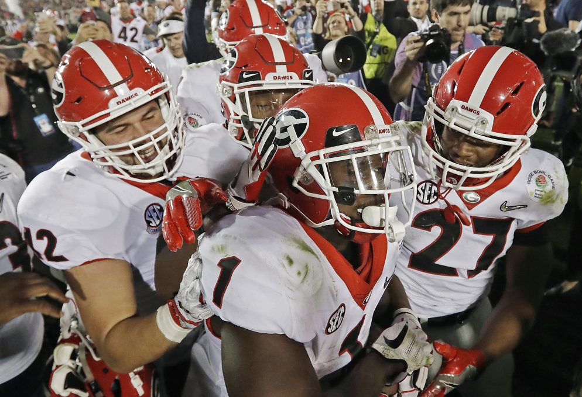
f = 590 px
Let me know the length of the white wristband @ (170,325). Reply in plain English.
80 mm, roughly.

Does a 400 mm opening suffice to grasp the red football helmet @ (342,162) across its width? Yes or no?
Yes.

How far does the white wristband @ (170,325) lie from the point of view of this shot? Reply in plain English.
Somewhere near 1150 mm.

Find the distance between the white football glove @ (253,168) and the camera. Reply in plain English.
The depth is 1154 mm.

